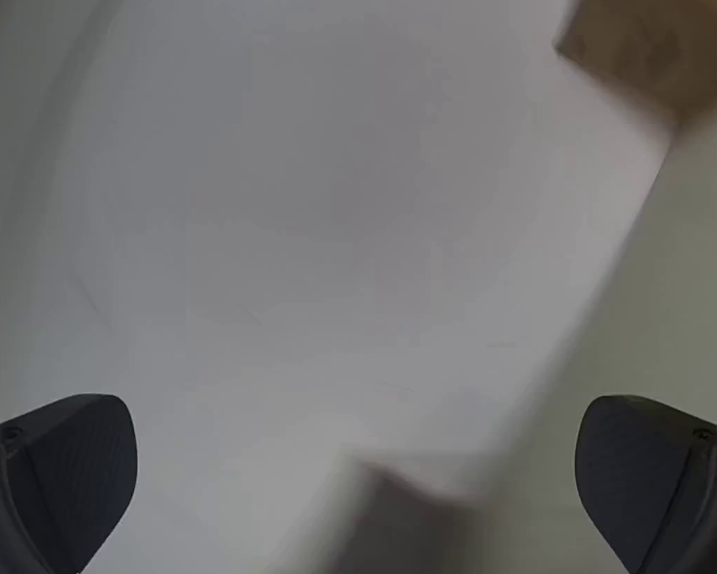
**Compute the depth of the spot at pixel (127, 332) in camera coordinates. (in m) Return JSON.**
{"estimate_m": 1.642}

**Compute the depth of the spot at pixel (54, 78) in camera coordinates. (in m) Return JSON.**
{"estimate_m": 1.527}

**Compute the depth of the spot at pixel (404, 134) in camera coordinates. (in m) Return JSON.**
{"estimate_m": 1.193}

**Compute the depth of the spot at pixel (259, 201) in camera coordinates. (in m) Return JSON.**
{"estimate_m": 1.358}

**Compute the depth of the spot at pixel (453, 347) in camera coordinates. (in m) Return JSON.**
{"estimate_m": 1.247}

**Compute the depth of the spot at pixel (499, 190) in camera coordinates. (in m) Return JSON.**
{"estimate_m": 1.144}

